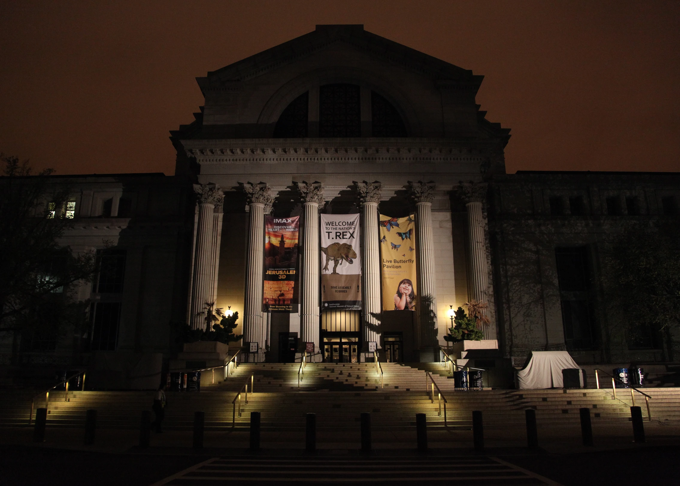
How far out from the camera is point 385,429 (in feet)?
61.0

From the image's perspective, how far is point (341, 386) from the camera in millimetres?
25500

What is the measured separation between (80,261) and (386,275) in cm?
1779

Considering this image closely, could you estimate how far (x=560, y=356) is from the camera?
25.3m

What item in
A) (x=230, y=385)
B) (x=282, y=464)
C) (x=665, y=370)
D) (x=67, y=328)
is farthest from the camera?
(x=67, y=328)

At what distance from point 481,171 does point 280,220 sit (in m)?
13.8

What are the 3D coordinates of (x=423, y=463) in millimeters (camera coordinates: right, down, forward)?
(1937, 5095, 12125)

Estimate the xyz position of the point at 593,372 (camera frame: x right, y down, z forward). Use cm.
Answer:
(1462, 749, 3028)

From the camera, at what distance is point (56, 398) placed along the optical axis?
874 inches

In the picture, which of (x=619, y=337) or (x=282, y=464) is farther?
(x=619, y=337)

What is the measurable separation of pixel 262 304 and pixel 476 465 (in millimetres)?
21655

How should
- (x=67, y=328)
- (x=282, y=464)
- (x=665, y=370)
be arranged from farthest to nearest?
(x=67, y=328)
(x=665, y=370)
(x=282, y=464)

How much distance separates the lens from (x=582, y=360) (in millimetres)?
35281

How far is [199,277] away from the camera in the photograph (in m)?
32.8

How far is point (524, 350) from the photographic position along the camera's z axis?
35.2 meters

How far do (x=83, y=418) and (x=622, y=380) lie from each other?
24.1 metres

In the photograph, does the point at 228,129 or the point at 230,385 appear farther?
the point at 228,129

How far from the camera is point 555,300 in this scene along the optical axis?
119ft

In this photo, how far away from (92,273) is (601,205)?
114 feet

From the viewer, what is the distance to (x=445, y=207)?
36750 millimetres

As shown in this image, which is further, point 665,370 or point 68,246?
point 68,246

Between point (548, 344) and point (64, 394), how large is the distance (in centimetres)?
2909

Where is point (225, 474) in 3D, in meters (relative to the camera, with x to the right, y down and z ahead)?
(-2.29, 4.65, 10.53)
